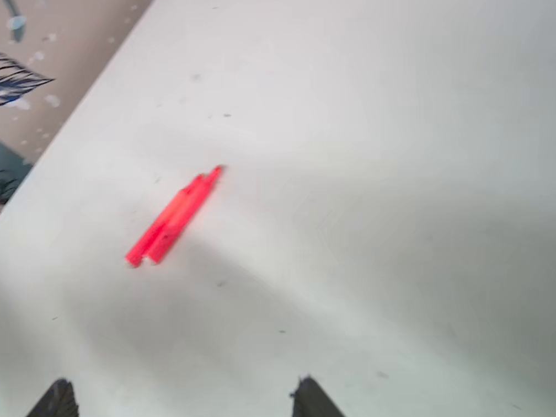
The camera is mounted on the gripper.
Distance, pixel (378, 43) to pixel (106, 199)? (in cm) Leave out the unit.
35.3
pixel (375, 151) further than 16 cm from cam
yes
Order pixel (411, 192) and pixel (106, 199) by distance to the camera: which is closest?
pixel (411, 192)
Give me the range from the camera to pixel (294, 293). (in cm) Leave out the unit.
31.6
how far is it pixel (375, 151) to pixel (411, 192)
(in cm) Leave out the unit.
4.7
